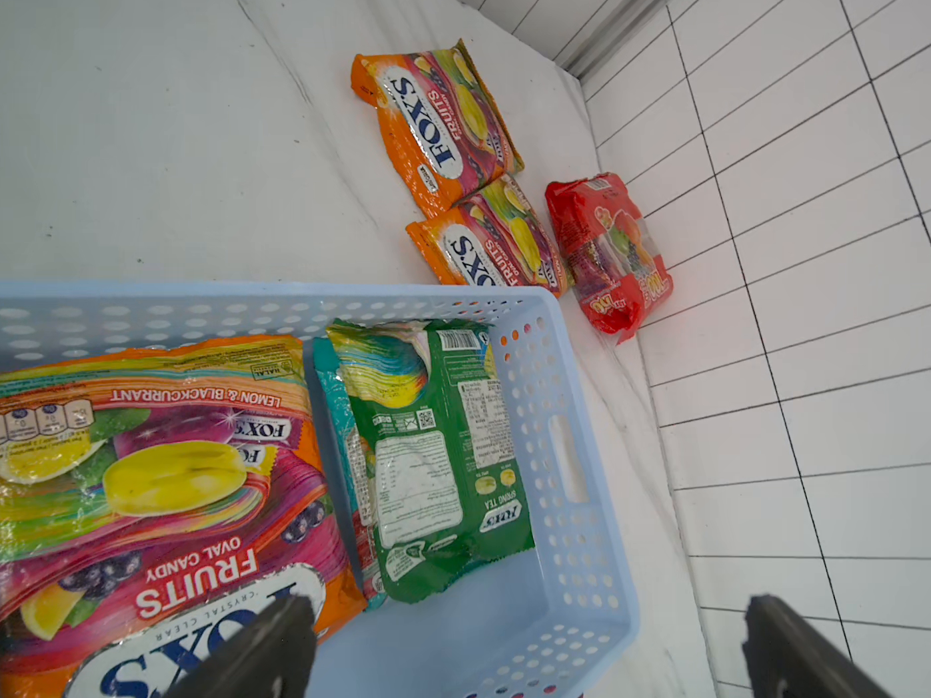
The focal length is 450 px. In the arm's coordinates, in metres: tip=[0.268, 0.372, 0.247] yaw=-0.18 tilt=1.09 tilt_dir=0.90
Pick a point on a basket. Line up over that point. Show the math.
Basket: at (443, 679)
Where the gripper would land: (254, 597)
Offset right in the image ≈ 0.127 m
Offset up in the image ≈ -0.048 m
Image right, in the arm's axes = (cos(yaw), sin(yaw)) = (cos(-0.18), sin(-0.18)) = (0.984, -0.179)
Image up, in the arm's axes = (-sin(yaw), cos(yaw)) = (0.179, 0.984)
Move = offset right × image right + offset up × image up = 0.127 × (0.984, -0.179) + (-0.048) × (0.179, 0.984) = (0.116, -0.070) m
New position = tip + move = (0.268, 0.372) + (0.116, -0.070) = (0.384, 0.302) m
Length of the move = √(0.116² + (-0.070)²) = 0.135 m
Lined up to begin with (within 0.02 m)? 0.135 ≥ 0.02, so no
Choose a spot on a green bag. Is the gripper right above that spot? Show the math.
Green bag: at (425, 390)
Where the gripper would land: (254, 597)
Offset right in the image ≈ 0.067 m
Offset up in the image ≈ 0.121 m
Image right, in the arm's axes = (cos(yaw), sin(yaw)) = (cos(-0.18), sin(-0.18)) = (0.984, -0.179)
Image up, in the arm's axes = (-sin(yaw), cos(yaw)) = (0.179, 0.984)
Move = offset right × image right + offset up × image up = 0.067 × (0.984, -0.179) + 0.121 × (0.179, 0.984) = (0.088, 0.107) m
New position = tip + move = (0.268, 0.372) + (0.088, 0.107) = (0.356, 0.479) m
Length of the move = √(0.088² + 0.107²) = 0.139 m
Lined up (within 0.02 m)? 0.139 ≥ 0.02, so no
